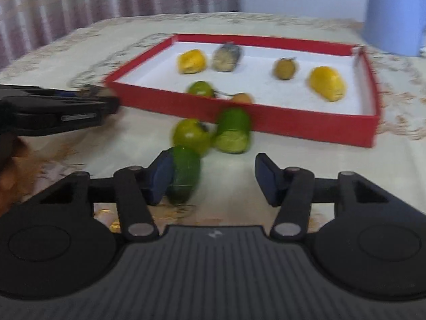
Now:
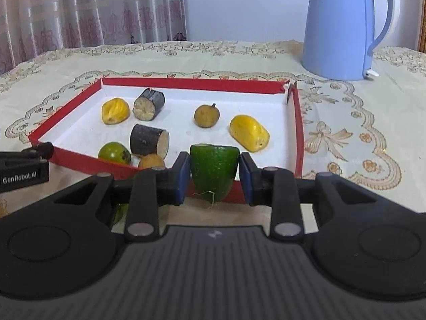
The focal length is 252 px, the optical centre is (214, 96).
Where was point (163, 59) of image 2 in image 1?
[228, 26]
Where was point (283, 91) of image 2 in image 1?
[353, 53]
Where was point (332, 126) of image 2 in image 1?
[396, 89]
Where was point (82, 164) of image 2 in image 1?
[167, 102]
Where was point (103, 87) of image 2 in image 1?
[176, 43]
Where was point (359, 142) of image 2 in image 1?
[420, 104]
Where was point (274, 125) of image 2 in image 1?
[348, 81]
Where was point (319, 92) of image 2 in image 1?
[381, 61]
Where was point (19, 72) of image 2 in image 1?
[76, 36]
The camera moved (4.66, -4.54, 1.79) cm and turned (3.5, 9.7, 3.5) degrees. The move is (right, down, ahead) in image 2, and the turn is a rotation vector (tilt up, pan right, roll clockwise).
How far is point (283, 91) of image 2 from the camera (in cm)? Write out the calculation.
In image 1: (353, 53)
Lens distortion: too large to triangulate
Estimated depth ≈ 35.1 cm
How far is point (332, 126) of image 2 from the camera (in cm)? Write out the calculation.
In image 1: (396, 89)
Lens distortion: too large to triangulate
Estimated depth ≈ 30.6 cm
